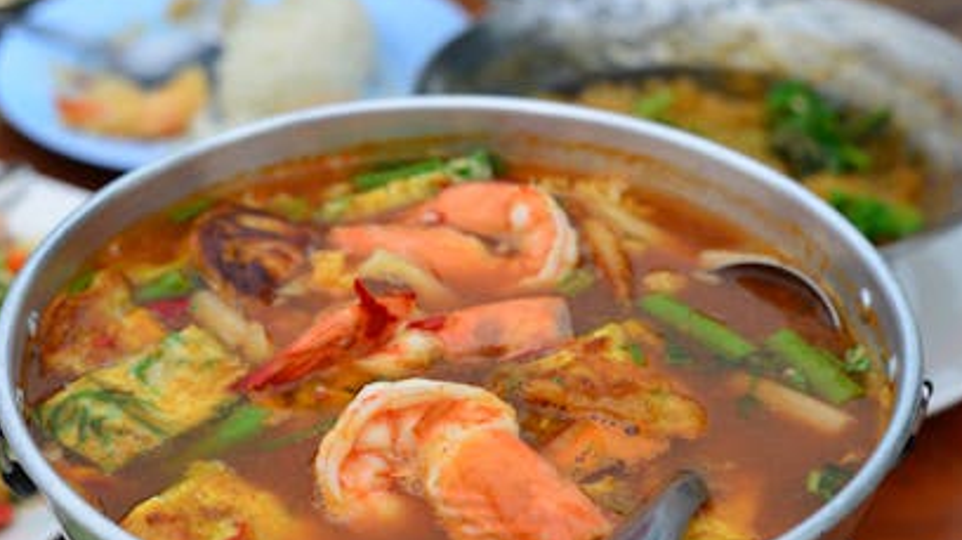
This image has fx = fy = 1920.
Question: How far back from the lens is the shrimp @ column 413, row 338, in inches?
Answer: around 19.8 in

